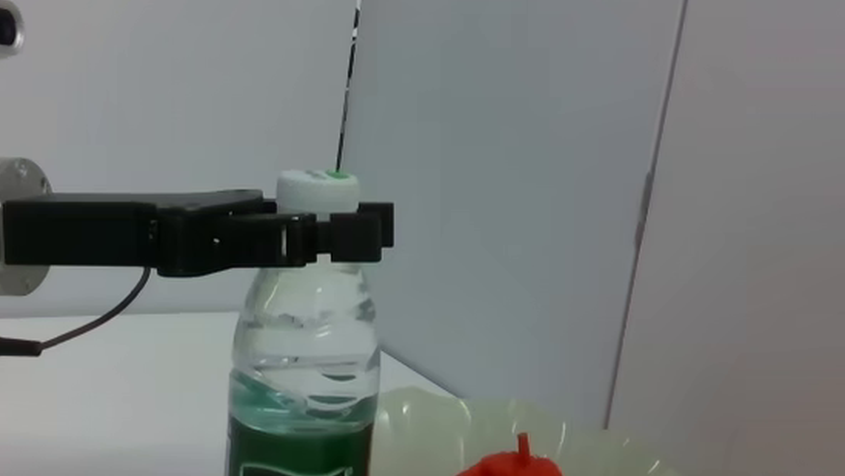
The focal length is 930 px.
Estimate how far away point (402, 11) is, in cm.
84.3
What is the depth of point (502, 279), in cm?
71.6
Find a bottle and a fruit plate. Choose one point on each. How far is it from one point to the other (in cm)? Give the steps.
Bottle: at (307, 351), depth ≈ 39.2 cm
Fruit plate: at (430, 436), depth ≈ 57.4 cm
Offset in the image plane ≈ 10.1 cm
Depth offset = 57.4 − 39.2 = 18.2 cm
Straight-line distance = √(offset in the image plane² + depth offset²) = √(10.1² + 18.2²) = 20.8 cm
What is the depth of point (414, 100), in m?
0.823
